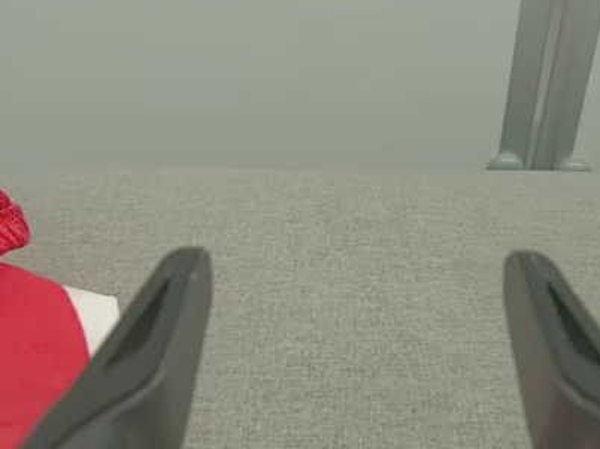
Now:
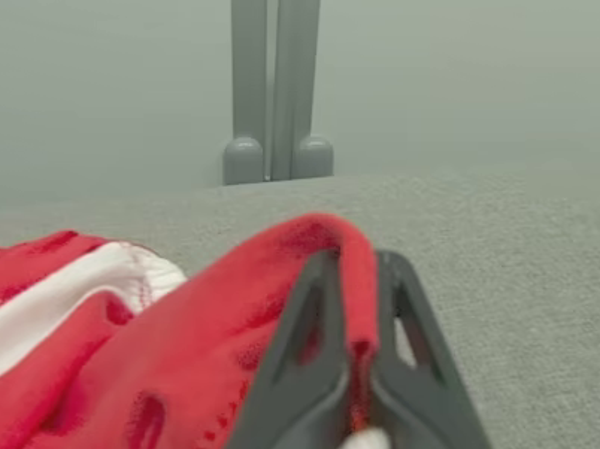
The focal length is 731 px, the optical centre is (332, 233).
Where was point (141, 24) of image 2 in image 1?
[433, 43]
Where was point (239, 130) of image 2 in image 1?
[505, 147]
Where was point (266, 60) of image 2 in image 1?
[539, 82]
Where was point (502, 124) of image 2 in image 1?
out of view
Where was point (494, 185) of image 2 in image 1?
out of view
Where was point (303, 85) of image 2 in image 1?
[571, 108]
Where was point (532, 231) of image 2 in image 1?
out of view
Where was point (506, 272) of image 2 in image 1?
out of view
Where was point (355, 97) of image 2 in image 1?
out of view
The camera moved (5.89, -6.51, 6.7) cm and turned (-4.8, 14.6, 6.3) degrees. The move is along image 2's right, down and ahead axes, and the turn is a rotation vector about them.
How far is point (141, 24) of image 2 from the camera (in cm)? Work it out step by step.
Match in image 1: (433, 43)
Lens distortion: small
Corrected for the turn = (433, 43) rotated by (4.8, -14.6, -6.3) degrees = (221, -24)
Disparity in x = 221 − 141 = 80 px
Pixels from centre = 221 − 332 = -111 px
Depth = (focal length × move right − pixels from centre × move ahead) ÷ disparity = (731 × 5.89 − (-111) × 6.7) ÷ 80 = (4305.59 − (-743.7)) ÷ 80 = 5049.29 ÷ 80 = 63.1 cm
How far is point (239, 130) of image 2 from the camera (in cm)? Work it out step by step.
Match in image 1: (505, 147)
Lens distortion: small
Corrected for the turn = (505, 147) rotated by (4.8, -14.6, -6.3) degrees = (303, 79)
Disparity in x = 303 − 239 = 64 px
Pixels from centre = 303 − 332 = -29 px
Depth = (focal length × move right − pixels from centre × move ahead) ÷ disparity = (731 × 5.89 − (-29) × 6.7) ÷ 64 = (4305.59 − (-194.3)) ÷ 64 = 4499.89 ÷ 64 = 70.3 cm
